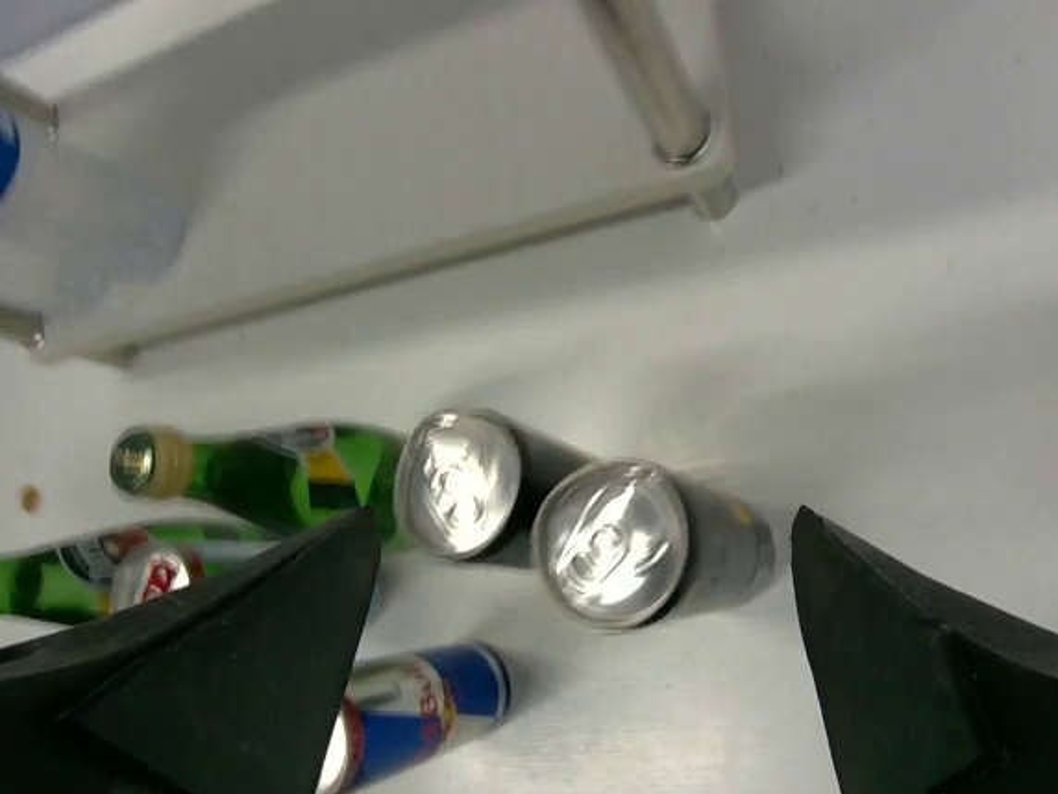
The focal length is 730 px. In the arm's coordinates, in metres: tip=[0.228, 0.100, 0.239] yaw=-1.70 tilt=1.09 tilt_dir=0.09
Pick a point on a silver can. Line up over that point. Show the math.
Silver can: at (639, 545)
Where the gripper would land: (712, 544)
Offset right in the picture ≈ -0.020 m
Offset up in the picture ≈ 0.000 m
Picture right, in the arm's axes = (cos(yaw), sin(yaw)) = (cos(-1.70), sin(-1.70)) = (-0.129, -0.992)
Picture up, in the arm's axes = (-sin(yaw), cos(yaw)) = (0.992, -0.129)
Move = offset right · picture right + offset up · picture up = -0.020 · (-0.129, -0.992) + 0.000 · (0.992, -0.129) = (0.003, 0.020) m
Goal = tip + move = (0.228, 0.100) + (0.003, 0.020) = (0.231, 0.120) m
Length of the move = √(0.003² + 0.020²) = 0.02022 m
Already lined up (within 0.02 m)? 0.02022 ≥ 0.02, so no
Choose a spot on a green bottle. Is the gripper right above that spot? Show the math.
Green bottle: at (285, 480)
Where the gripper would land: (712, 544)
Offset right in the picture ≈ -0.185 m
Offset up in the picture ≈ 0.029 m
Picture right, in the arm's axes = (cos(yaw), sin(yaw)) = (cos(-1.70), sin(-1.70)) = (-0.129, -0.992)
Picture up, in the arm's axes = (-sin(yaw), cos(yaw)) = (0.992, -0.129)
Move = offset right · picture right + offset up · picture up = -0.185 · (-0.129, -0.992) + 0.029 · (0.992, -0.129) = (0.053, 0.180) m
Goal = tip + move = (0.228, 0.100) + (0.053, 0.180) = (0.281, 0.280) m
Length of the move = √(0.053² + 0.180²) = 0.188 m
Lined up (within 0.02 m)? 0.188 ≥ 0.02, so no
